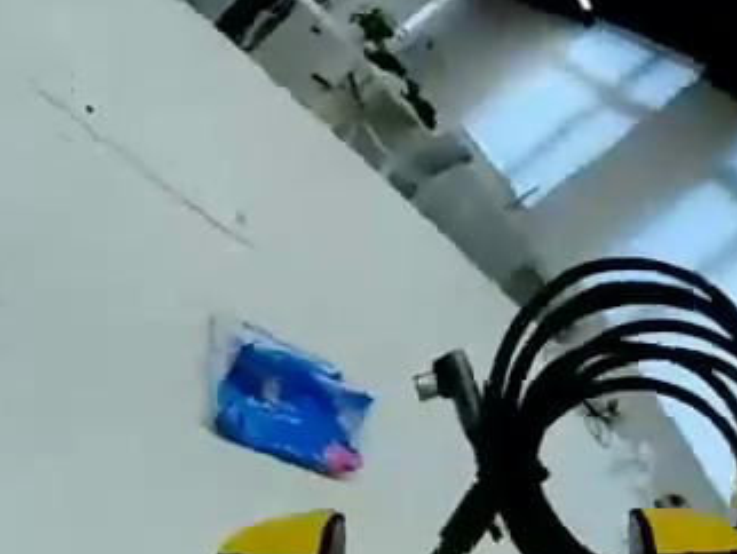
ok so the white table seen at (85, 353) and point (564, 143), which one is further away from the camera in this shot point (564, 143)
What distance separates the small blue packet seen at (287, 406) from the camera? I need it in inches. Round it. 14 inches
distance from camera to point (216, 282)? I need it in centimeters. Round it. 39 centimeters
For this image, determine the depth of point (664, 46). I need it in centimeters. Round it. 312 centimeters
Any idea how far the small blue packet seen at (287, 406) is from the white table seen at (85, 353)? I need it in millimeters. 155 millimeters
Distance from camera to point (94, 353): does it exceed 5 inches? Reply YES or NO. YES
